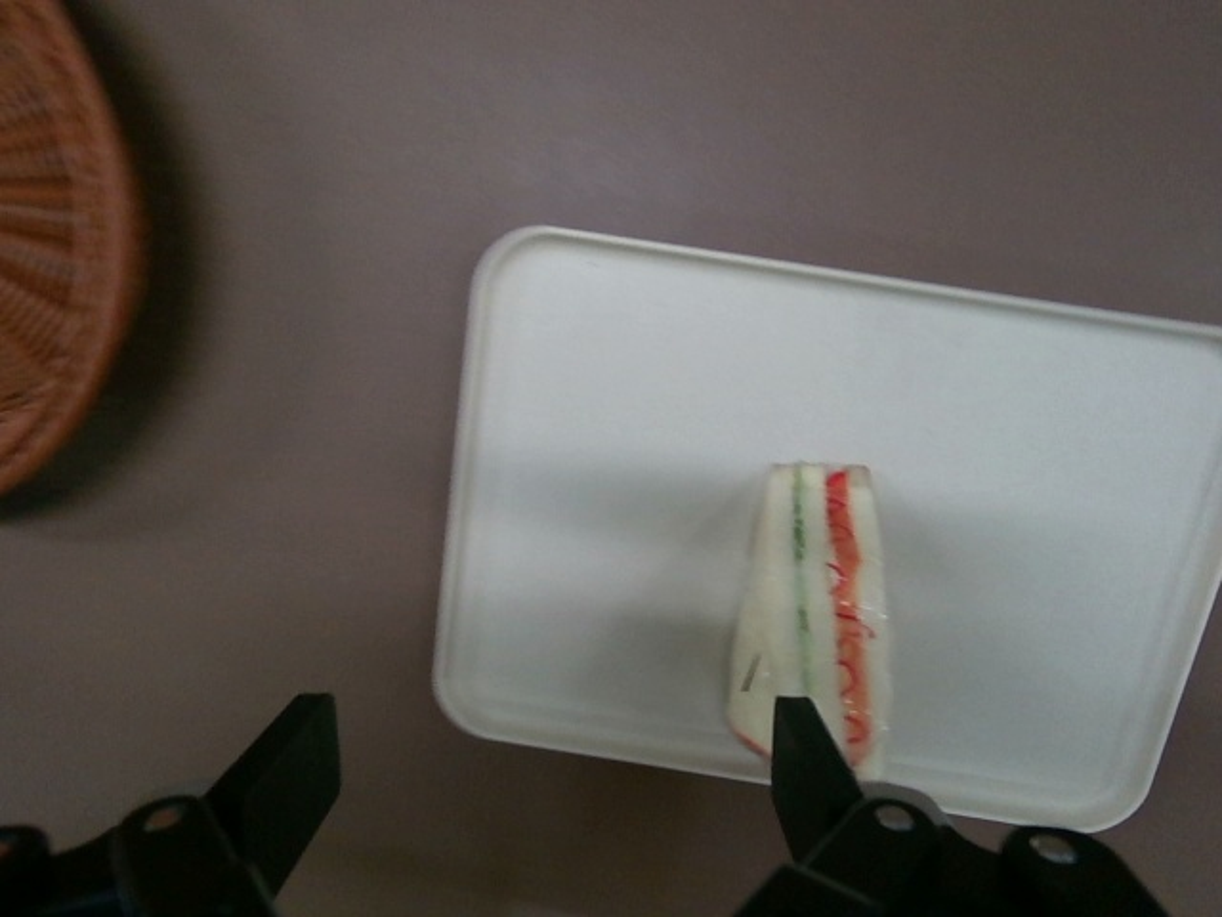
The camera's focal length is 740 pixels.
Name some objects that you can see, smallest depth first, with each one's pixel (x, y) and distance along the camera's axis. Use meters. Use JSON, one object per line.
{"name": "brown wicker basket", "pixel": [69, 243], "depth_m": 0.348}
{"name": "white plastic tray", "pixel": [1047, 478], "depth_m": 0.359}

